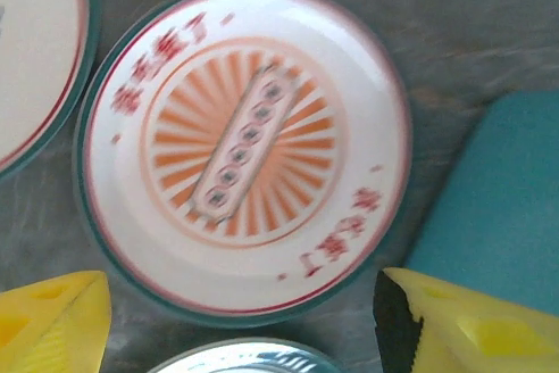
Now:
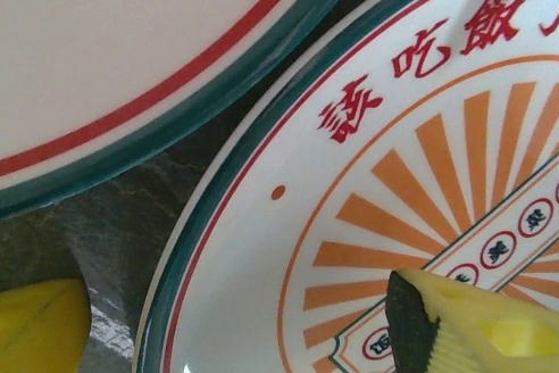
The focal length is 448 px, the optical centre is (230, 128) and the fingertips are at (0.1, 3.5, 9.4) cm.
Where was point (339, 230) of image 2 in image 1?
[158, 148]
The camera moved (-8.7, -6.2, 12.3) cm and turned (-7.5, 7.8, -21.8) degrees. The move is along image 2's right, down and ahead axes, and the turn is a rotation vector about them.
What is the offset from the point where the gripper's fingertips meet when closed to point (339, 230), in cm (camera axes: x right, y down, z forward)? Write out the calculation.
Match in image 1: (158, 148)
Lens distortion: small
With the camera's turn undone = (158, 148) rotated by (7.5, -7.8, 21.8) degrees = (103, 49)
Shift in x = 103 - 339 = -236 px
Pixels from centre = 103 - 230 = -127 px
Depth = (focal length × move right - pixels from centre × move ahead) / shift = (448 × (-8.7) - (-127) × 12.3) / (-236) = (-3897.6 - (-1562.1)) / (-236) = -2335.5 / (-236) = 9.9 cm
Right of the camera = (x - centre x) × depth / focal length = (339 - 230) × 9.9 / 448 = 2.4 cm
Down from the camera = (y - centre y) × depth / focal length = (230 - 128) × 9.9 / 448 = 2.3 cm
From the fingertips = (right, down, depth) - fingertips = (2.4, 2.3, 9.9) - (0.1, 3.5, 9.4) = (2.3, -1.2, 0.5) cm
Between the fingers? maybe
